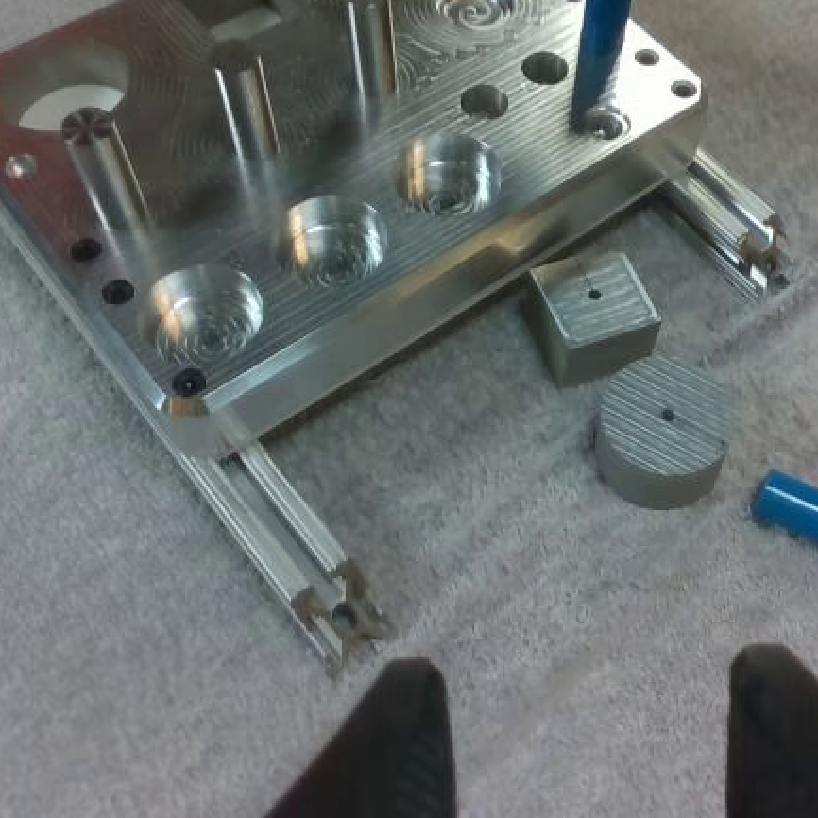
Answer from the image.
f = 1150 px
Guess how far the square grey block located at (592,312) is from the lens. Round it.
Answer:
16 in.
Give me the depth of the round grey disc located at (664,431). Round it.
Answer:
16 in.
What's the actual width across the round grey disc located at (664,431)? Round it.
Answer:
2 in.
I want to know how far the round grey disc located at (664,431) is from the square grey block located at (592,312). Round it.
Answer:
2 in.
